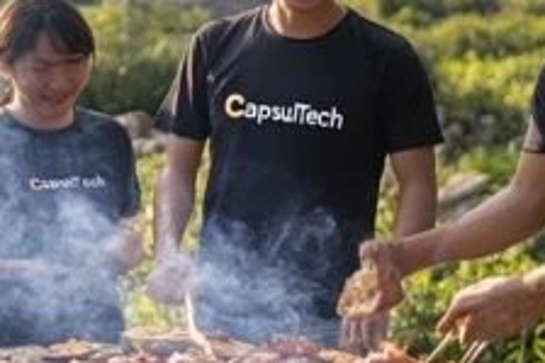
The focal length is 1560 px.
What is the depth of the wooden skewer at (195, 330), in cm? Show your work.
Edge pixels: (185, 293), (213, 358)
True size ≈ 23.5 cm
Apparent size = √((213 − 185)² + (358 − 293)²) = 71 px
Distance from the camera = focal length × true size / apparent size = 1560 × 23.5 / 71 = 516.3 cm
